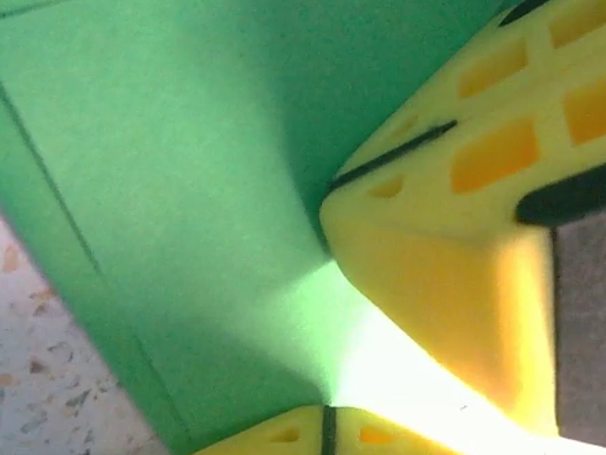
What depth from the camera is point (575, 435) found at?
6.2 centimetres

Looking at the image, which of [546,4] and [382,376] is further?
[382,376]

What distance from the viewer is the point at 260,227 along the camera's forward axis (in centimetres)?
7.8

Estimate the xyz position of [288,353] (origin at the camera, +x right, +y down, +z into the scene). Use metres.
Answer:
(-0.002, 0.020, 0.086)

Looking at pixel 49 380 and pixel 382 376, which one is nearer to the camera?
pixel 49 380

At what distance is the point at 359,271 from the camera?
7.6cm

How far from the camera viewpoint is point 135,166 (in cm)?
6.7

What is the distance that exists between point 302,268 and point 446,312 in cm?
2.8

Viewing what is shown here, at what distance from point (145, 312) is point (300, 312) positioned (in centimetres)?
2.5

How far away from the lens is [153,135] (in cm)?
6.7

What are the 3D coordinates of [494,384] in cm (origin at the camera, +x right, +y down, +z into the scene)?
(2.3, 1.9, 6.1)

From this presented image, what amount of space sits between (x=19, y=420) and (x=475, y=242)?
0.06 m

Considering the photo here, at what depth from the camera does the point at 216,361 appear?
79 millimetres

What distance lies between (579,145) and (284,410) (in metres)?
0.06

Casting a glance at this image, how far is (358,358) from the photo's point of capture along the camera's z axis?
9.4 centimetres

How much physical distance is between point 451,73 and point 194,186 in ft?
0.14

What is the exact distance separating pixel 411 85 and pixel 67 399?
0.221 feet

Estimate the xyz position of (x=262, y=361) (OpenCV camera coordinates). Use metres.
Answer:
(-0.006, 0.021, 0.084)

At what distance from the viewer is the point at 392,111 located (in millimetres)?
84

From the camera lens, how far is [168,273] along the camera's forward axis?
0.07 m
